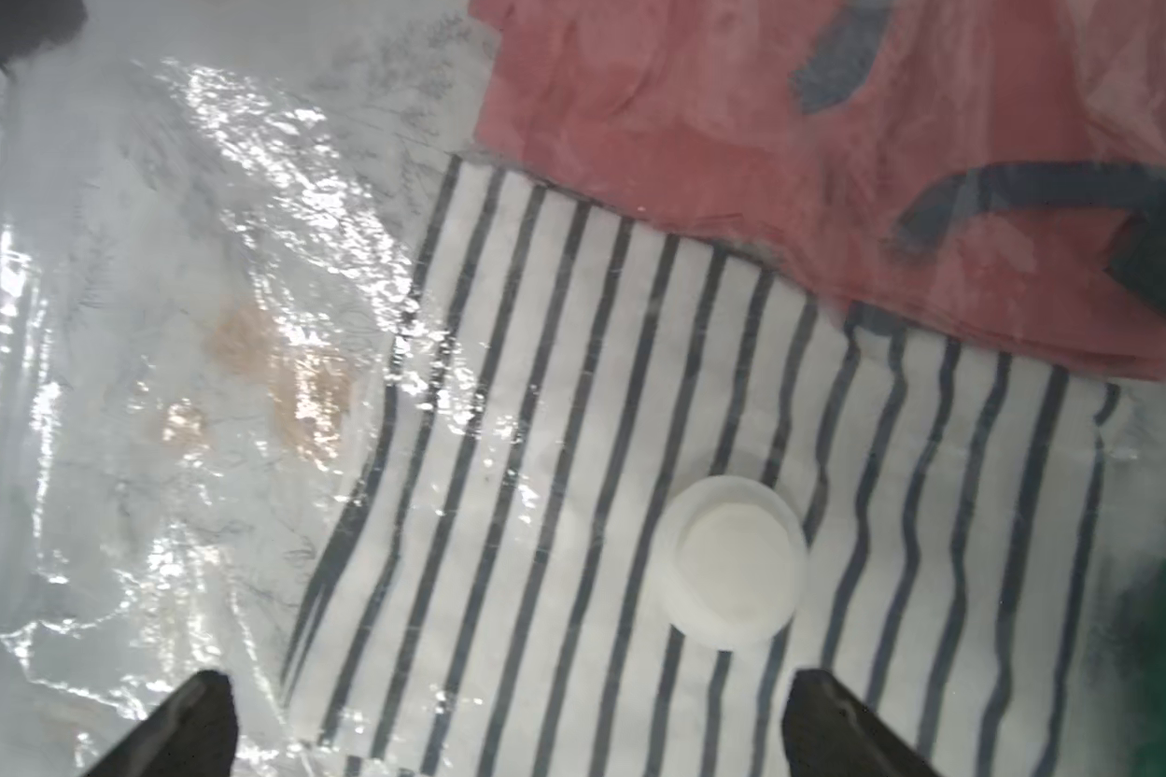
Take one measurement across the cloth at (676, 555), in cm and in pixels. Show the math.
Real span ≈ 27.0 cm
Edge pixels: (360, 443), (1067, 695)
Span in pixels = √((1067 - 360)² + (695 - 443)²) = 751 px
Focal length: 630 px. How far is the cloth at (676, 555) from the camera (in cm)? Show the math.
Distance = focal length · real span / span in pixels = 630 · 27.0 / 751 = 22.6 cm
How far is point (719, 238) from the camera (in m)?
0.243
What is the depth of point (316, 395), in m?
0.243
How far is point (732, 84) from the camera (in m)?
0.237
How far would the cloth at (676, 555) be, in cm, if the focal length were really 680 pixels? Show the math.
Distance = focal length · real span / span in pixels = 680 · 27.0 / 751 = 24.4 cm
